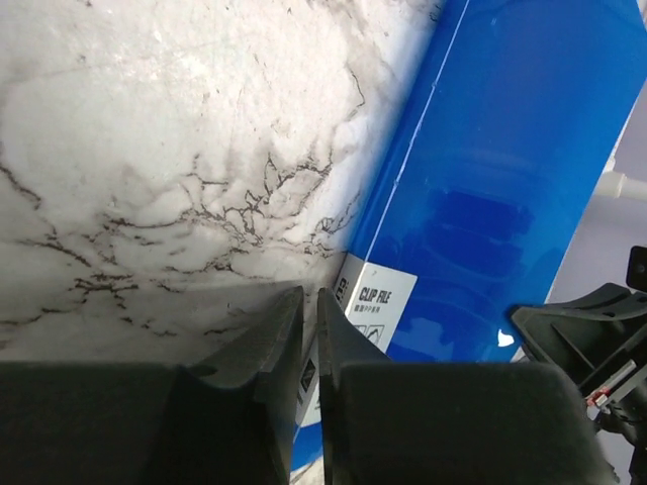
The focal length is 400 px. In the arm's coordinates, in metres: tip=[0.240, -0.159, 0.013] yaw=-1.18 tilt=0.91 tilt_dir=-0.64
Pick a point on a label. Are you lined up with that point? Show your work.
Label: at (371, 292)
Where the gripper would land if it went straight down: (308, 297)
Error right in the picture ≈ 0.035 m
Error up in the picture ≈ -0.012 m
Picture right, in the arm's axes = (cos(yaw), sin(yaw)) = (cos(-1.18), sin(-1.18)) = (0.381, -0.925)
Picture up, in the arm's axes = (-sin(yaw), cos(yaw)) = (0.925, 0.381)
Move = error right × picture right + error up × picture up = 0.035 × (0.381, -0.925) + (-0.012) × (0.925, 0.381) = (0.002, -0.037) m
New position = tip + move = (0.240, -0.159) + (0.002, -0.037) = (0.242, -0.196) m
Length of the move = √(0.002² + (-0.037)²) = 0.037 m
Lined up (within 0.02 m)? 0.037 ≥ 0.02, so no
